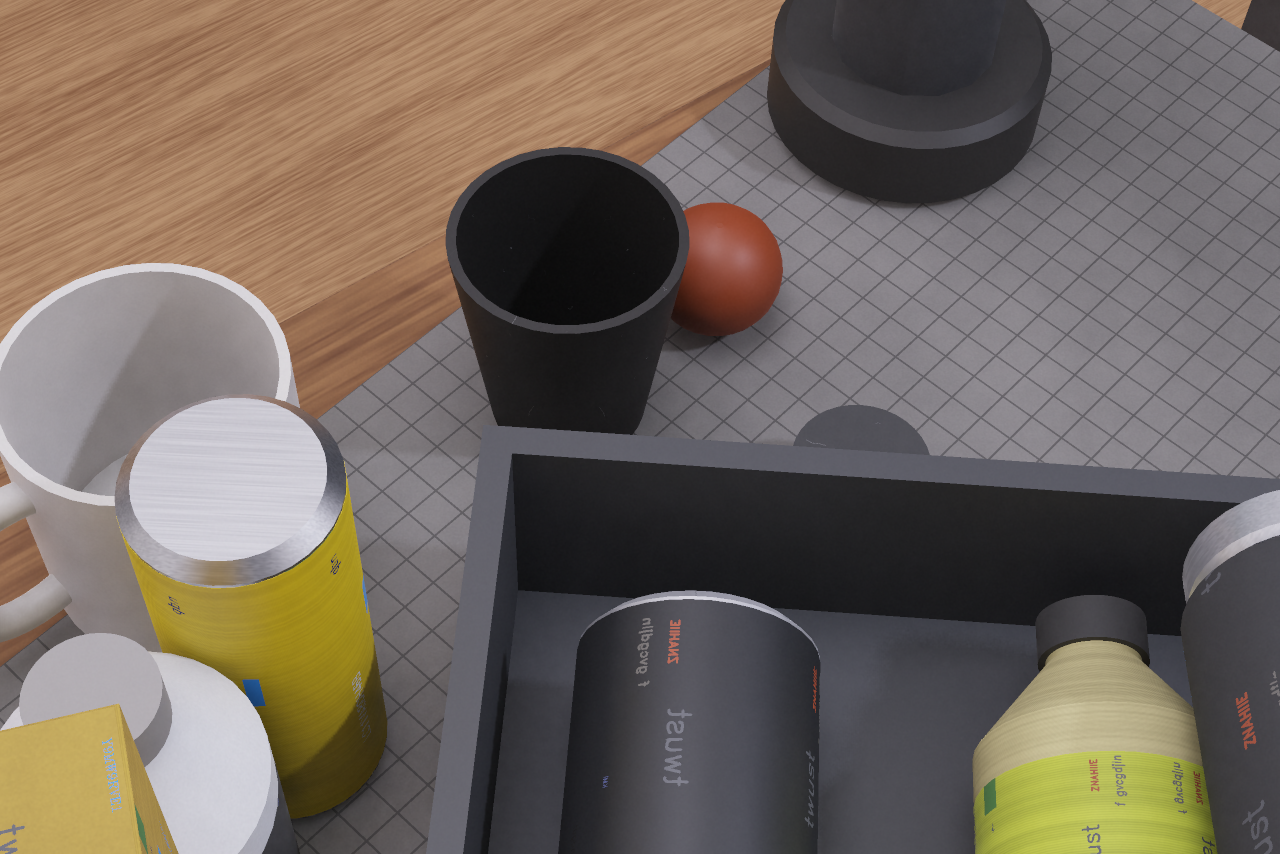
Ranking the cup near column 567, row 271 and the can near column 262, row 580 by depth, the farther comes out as the cup.
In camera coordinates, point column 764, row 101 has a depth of 28.5 inches.
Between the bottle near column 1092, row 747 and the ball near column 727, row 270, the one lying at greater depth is the ball.
